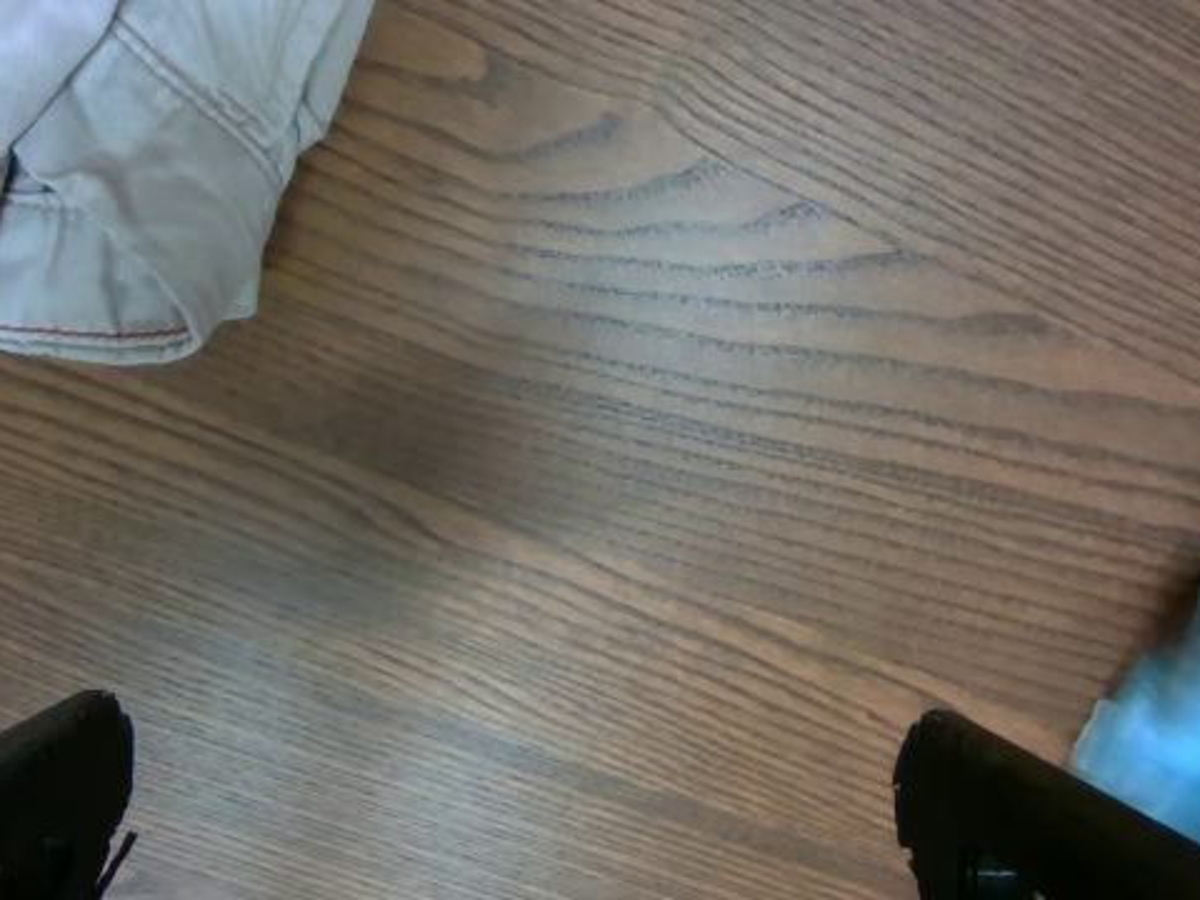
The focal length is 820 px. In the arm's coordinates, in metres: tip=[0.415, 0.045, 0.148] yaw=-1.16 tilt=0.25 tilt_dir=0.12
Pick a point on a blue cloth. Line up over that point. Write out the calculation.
Blue cloth: pixel (1198, 746)
Where the gripper would land: (480, 454)
Gap right in the image ~ 0.241 m
Gap up in the image ~ -0.097 m
Image right, in the arm's axes = (cos(yaw), sin(yaw)) = (cos(-1.16), sin(-1.16)) = (0.399, -0.917)
Image up, in the arm's axes = (-sin(yaw), cos(yaw)) = (0.917, 0.399)
Move = gap right * image right + gap up * image up = 0.241 * (0.399, -0.917) + (-0.097) * (0.917, 0.399) = (0.007, -0.260) m
Target = tip + move = (0.415, 0.045) + (0.007, -0.260) = (0.422, -0.215) m
Length of the move = sqrt(0.007**2 + (-0.260)**2) = 0.260 m
Lined up before the move (within 0.02 m)? 0.260 >= 0.02, so no
